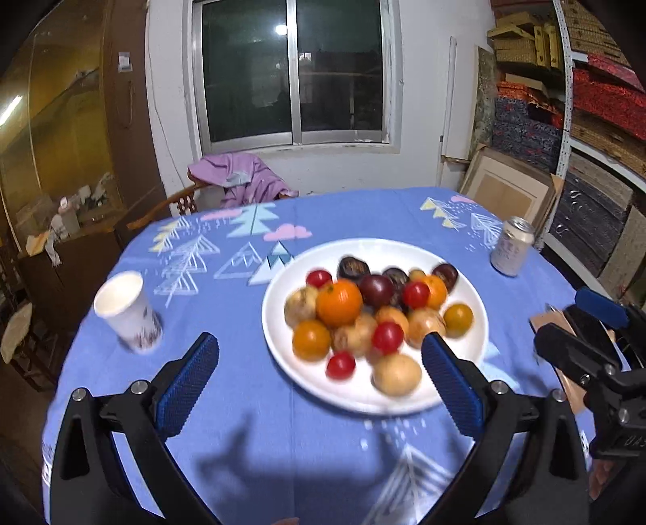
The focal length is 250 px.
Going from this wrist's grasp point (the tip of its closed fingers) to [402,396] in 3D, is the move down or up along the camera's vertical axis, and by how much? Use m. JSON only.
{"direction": "down", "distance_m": 0.079}

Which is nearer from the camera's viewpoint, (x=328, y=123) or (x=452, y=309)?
(x=452, y=309)

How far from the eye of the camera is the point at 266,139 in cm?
127.8

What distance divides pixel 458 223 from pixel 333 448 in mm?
488

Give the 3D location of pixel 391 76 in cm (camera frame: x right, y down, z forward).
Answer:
(42.0, -110.6, 109.7)

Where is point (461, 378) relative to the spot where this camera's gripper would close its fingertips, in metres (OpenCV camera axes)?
(0.051, 0.005, -0.059)

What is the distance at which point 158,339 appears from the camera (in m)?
0.26

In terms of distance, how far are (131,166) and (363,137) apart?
128.3 centimetres

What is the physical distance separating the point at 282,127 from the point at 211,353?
144.2 centimetres

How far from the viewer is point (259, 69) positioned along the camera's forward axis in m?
1.03

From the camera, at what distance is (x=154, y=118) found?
942 millimetres

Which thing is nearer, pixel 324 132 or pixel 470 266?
pixel 470 266

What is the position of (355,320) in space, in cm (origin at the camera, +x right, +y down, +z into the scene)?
(3.6, 5.3, 23.6)

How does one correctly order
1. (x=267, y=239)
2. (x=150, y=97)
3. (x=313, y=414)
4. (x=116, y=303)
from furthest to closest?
1. (x=150, y=97)
2. (x=267, y=239)
3. (x=116, y=303)
4. (x=313, y=414)

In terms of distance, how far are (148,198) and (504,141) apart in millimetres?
2042

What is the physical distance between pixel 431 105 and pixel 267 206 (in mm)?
1261

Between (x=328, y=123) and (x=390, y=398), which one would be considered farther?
(x=328, y=123)

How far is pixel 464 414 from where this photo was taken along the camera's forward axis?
63 millimetres

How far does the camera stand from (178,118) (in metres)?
0.99

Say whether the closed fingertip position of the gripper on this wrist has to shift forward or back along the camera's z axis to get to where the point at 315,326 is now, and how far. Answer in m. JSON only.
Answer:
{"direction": "forward", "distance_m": 0.099}

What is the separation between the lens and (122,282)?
23.6 cm

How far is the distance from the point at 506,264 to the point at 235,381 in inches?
16.93

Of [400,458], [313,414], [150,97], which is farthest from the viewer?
[150,97]

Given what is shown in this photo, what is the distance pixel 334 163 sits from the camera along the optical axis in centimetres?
131.7

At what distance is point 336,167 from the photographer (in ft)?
4.36

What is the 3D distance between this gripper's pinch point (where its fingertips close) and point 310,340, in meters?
0.10

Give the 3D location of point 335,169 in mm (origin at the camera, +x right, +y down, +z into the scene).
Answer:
(91, -546, 1335)
